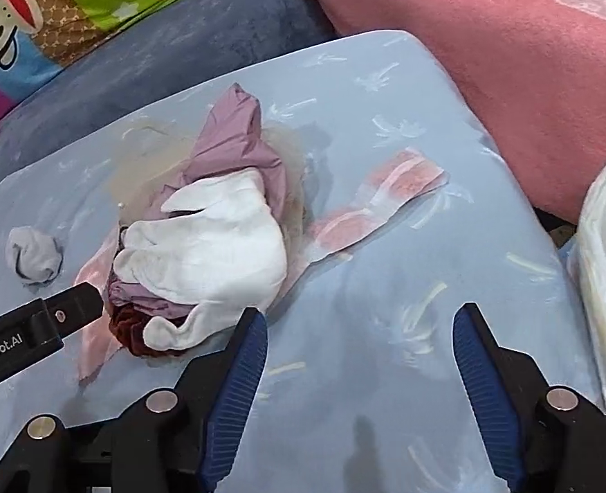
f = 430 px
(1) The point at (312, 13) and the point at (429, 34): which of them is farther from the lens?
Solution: The point at (312, 13).
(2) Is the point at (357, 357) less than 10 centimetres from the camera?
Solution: No.
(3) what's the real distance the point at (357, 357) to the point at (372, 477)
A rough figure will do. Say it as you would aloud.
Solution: Seven centimetres.
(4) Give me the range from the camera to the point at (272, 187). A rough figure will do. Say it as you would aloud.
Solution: Twenty-six centimetres.
